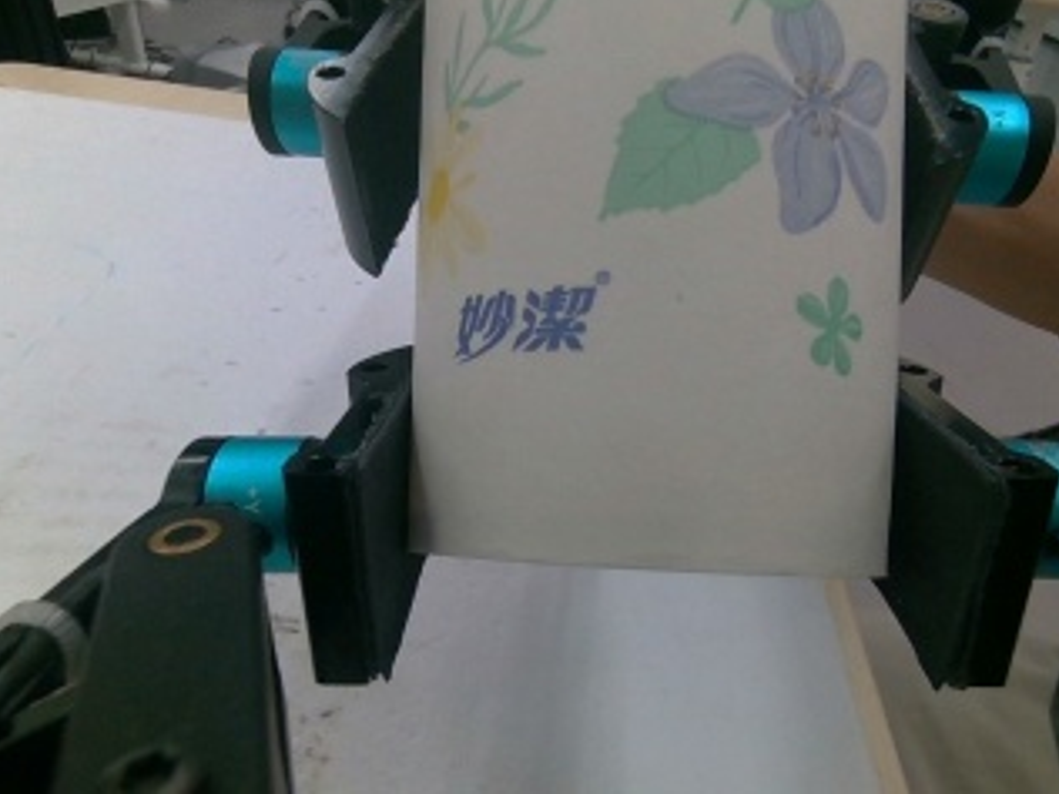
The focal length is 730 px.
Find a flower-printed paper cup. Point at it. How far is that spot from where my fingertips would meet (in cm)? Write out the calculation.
Where the fingertips would meet: pixel (632, 439), depth ≈ 11.4 cm
Flower-printed paper cup: pixel (661, 209), depth ≈ 7.3 cm
Forward = object depth − fingertip depth = 7.3 − 11.4 = -4.1 cm
Right of the fingertips ≈ 0.0 cm
Down from the fingertips ≈ -2.6 cm
Straight-line distance = √(forward² + right² + down²) = √((-4.1)² + 0.0² + (-2.6)²) = 4.9 cm
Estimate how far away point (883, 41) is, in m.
0.078
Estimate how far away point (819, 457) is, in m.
0.076
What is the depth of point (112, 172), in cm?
41.0
